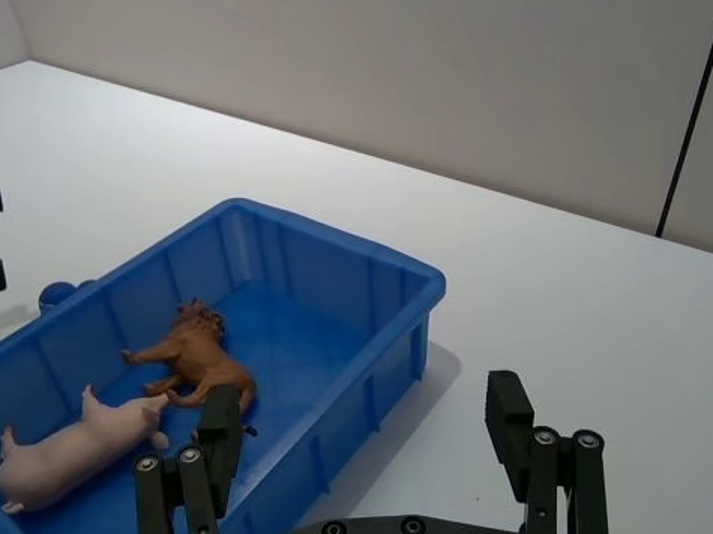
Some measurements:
**Question:** Is pixel (x=428, y=158) nearer than 15 in to the camera or not?
**Answer:** Nope

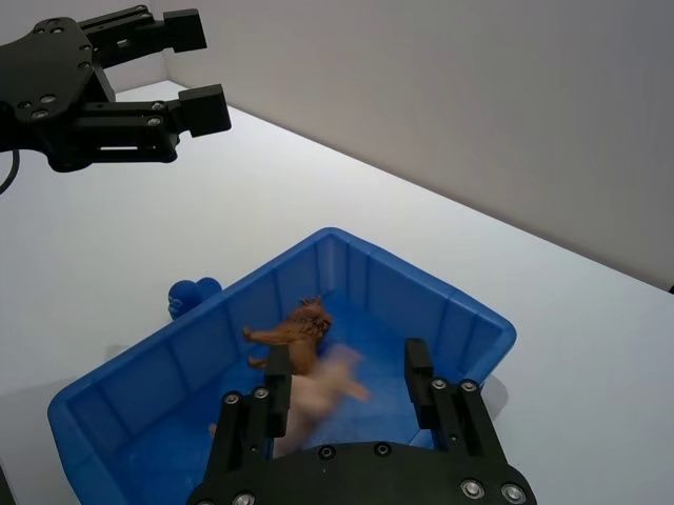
**Question:** Is pixel (x=262, y=41) nearer than 10 in to the camera or not?
**Answer:** Nope

